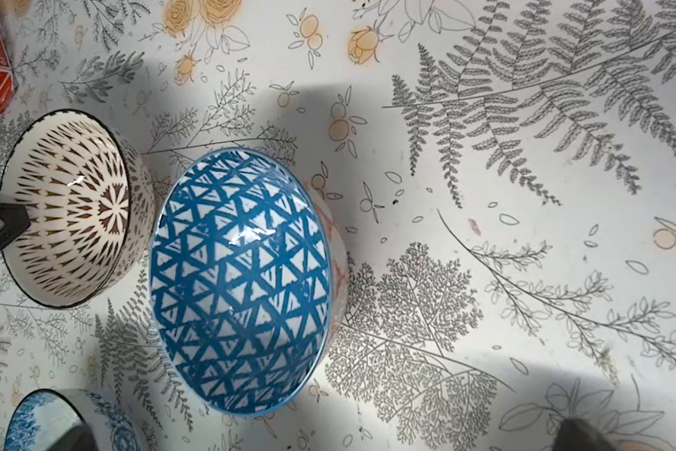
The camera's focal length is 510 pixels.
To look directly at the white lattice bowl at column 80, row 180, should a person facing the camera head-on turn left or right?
right

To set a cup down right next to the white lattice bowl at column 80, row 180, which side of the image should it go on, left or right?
left

